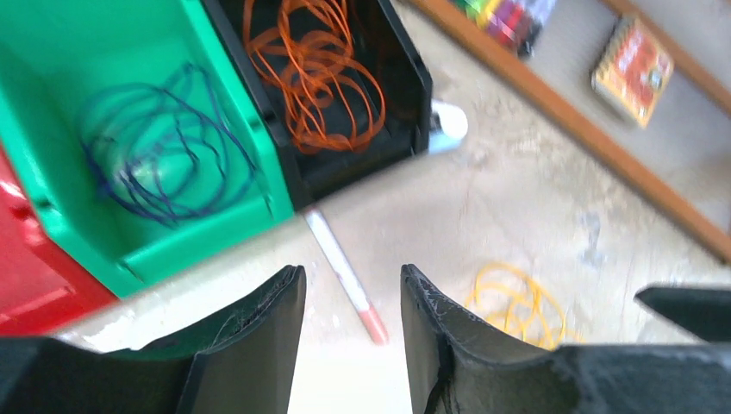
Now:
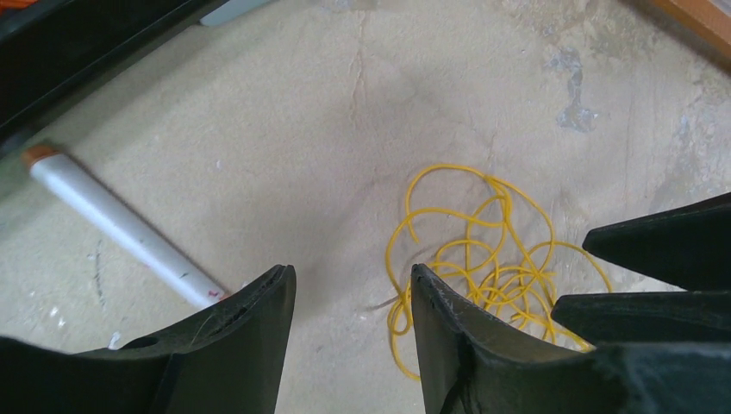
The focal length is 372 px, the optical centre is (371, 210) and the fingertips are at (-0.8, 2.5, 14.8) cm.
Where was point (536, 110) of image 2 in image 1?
[565, 247]
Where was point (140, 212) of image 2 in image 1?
[342, 247]
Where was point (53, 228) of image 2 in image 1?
[302, 244]
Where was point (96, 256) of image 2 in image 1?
[316, 264]
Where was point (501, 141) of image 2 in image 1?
[539, 260]
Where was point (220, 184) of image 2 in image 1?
[382, 243]
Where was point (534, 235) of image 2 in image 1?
[552, 323]
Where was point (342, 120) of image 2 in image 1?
[450, 226]
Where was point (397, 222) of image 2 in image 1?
[469, 292]
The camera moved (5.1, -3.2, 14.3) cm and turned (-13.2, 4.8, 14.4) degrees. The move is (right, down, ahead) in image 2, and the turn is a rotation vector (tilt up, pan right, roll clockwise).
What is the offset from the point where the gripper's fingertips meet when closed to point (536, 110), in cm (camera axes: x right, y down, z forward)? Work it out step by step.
Same point in image 1: (565, 247)
Lens distortion: small, but there's too little parallax to triangulate reliably
Estimated depth ~ 23.6 cm
Right of the camera = (x - centre x) * depth / focal length = (536 - 371) * 23.6 / 372 = 10.5 cm
Down from the camera = (y - centre y) * depth / focal length = (110 - 210) * 23.6 / 372 = -6.3 cm
From the fingertips = (right, down, depth) - fingertips = (10.5, -6.3, 23.6) - (-0.8, 2.5, 14.8) = (11.3, -8.8, 8.8) cm
Between the fingers? no
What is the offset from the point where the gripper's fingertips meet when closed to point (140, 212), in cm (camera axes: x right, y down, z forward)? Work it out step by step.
Same point in image 1: (342, 247)
Lens distortion: small
With the camera's turn undone = (342, 247) rotated by (13.2, -4.8, -14.4) degrees = (310, 172)
Disparity in x = 310 - 140 = 170 px
Pixels from centre = 310 - 371 = -61 px
Depth = (focal length * move right - pixels from centre * move ahead) / disparity = (372 * 5.1 - (-61) * 14.3) / 170 = (1897.2 - (-872.3)) / 170 = 2769.5 / 170 = 16.3 cm
Right of the camera = (x - centre x) * depth / focal length = (140 - 371) * 16.3 / 372 = -10.1 cm
Down from the camera = (y - centre y) * depth / focal length = (212 - 210) * 16.3 / 372 = 0.1 cm
From the fingertips = (right, down, depth) - fingertips = (-10.1, 0.1, 16.3) - (-0.8, 2.5, 14.8) = (-9.3, -2.4, 1.5) cm
Between the fingers? no
